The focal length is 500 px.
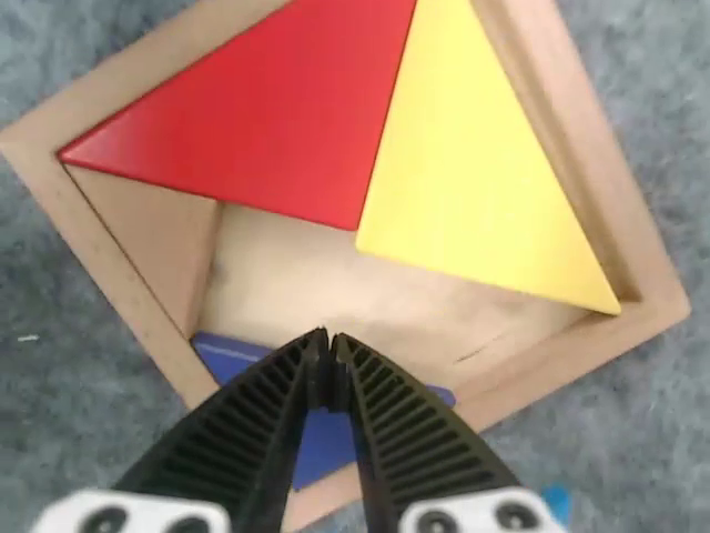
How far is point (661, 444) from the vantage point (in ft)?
0.471

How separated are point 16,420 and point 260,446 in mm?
88

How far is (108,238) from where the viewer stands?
0.379ft

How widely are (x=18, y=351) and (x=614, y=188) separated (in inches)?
6.12

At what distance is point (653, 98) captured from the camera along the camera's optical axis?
0.126 m

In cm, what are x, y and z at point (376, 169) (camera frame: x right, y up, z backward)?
(0.2, 2.3, -11.5)

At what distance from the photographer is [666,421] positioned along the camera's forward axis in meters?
0.142

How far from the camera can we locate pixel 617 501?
146mm

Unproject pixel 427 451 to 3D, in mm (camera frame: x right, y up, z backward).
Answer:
(11, -33, -90)

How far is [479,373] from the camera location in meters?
0.131

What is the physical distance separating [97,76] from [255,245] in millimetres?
50

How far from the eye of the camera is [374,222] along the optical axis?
0.118 meters

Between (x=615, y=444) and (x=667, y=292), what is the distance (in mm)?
48

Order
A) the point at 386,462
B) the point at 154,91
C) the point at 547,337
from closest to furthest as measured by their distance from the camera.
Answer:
1. the point at 386,462
2. the point at 154,91
3. the point at 547,337

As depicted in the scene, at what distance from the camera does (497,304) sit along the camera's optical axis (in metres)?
0.130

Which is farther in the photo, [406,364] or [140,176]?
[406,364]

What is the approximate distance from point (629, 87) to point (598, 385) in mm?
79

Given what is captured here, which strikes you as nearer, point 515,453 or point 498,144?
point 498,144

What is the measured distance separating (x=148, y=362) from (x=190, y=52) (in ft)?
0.256

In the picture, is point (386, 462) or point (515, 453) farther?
point (515, 453)

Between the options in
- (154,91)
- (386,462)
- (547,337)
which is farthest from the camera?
(547,337)

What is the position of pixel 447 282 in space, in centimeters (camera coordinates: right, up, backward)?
(2.1, -0.4, -12.9)

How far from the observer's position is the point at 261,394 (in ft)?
0.329
